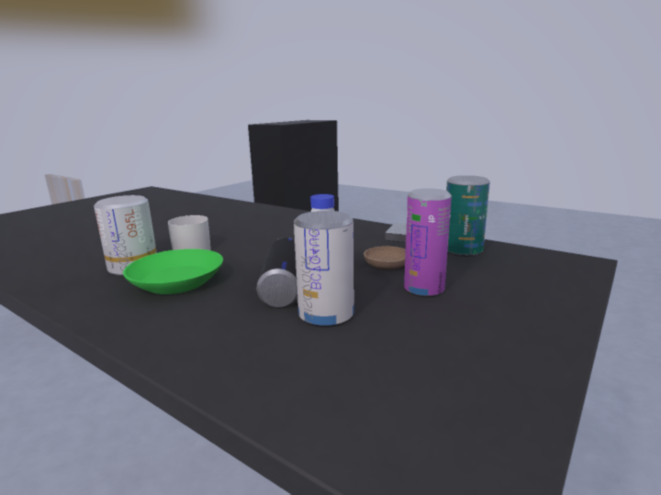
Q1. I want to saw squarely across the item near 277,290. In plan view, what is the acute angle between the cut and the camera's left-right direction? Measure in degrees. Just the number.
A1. 1

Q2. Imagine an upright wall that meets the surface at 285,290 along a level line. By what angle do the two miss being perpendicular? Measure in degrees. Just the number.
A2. 90

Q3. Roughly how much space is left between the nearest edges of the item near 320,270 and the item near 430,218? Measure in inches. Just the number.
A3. 3.4

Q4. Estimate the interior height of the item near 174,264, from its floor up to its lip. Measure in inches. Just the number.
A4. 0.8

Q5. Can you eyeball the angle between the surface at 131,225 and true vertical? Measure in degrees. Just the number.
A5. 0

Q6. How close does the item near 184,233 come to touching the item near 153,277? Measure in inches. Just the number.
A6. 1.4

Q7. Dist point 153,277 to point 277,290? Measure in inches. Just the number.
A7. 8.6

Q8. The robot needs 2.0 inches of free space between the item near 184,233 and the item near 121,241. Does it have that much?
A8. no

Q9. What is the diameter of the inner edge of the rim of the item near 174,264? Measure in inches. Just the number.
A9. 5.1

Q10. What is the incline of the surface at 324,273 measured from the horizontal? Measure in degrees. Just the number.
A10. 90

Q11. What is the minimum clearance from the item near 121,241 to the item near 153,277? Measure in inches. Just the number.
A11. 0.2

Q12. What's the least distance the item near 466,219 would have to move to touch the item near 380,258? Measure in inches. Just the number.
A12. 3.0

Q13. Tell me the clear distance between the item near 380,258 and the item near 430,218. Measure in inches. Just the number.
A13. 1.7

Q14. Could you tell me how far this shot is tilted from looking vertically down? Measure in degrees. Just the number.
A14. 71

